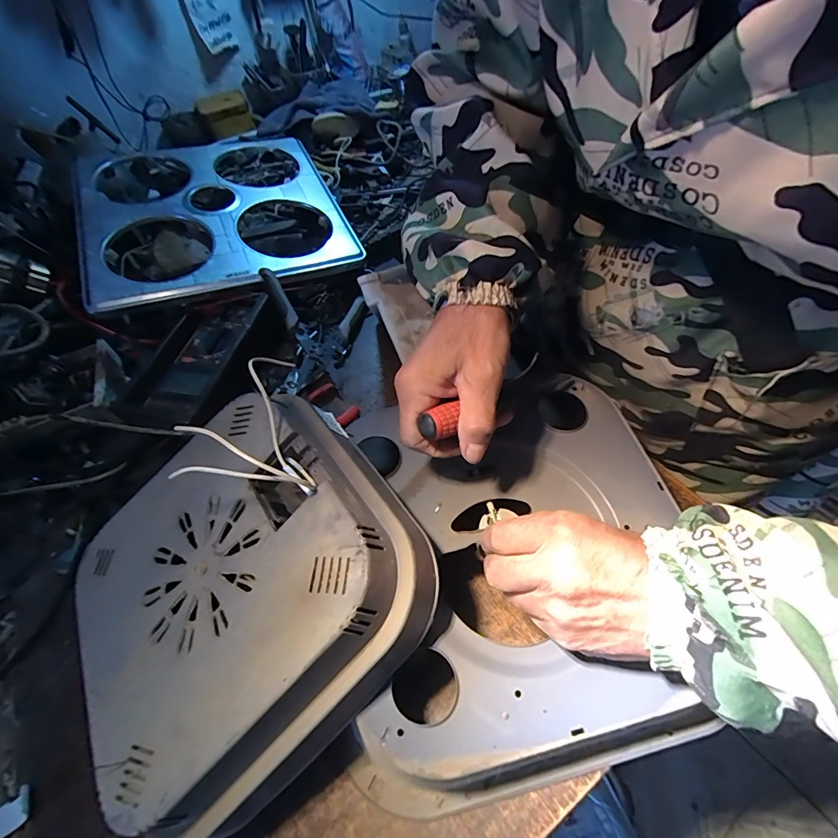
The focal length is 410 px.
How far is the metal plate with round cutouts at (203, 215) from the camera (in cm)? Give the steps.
Edges: (79, 274), (351, 226)
Actual size ≈ 41.5 cm
Size in the image = sqrt((351 - 79)^2 + (274 - 226)^2) = 276 px
Depth = focal length * actual size / size in the image = 410 * 41.5 / 276 = 61.6 cm
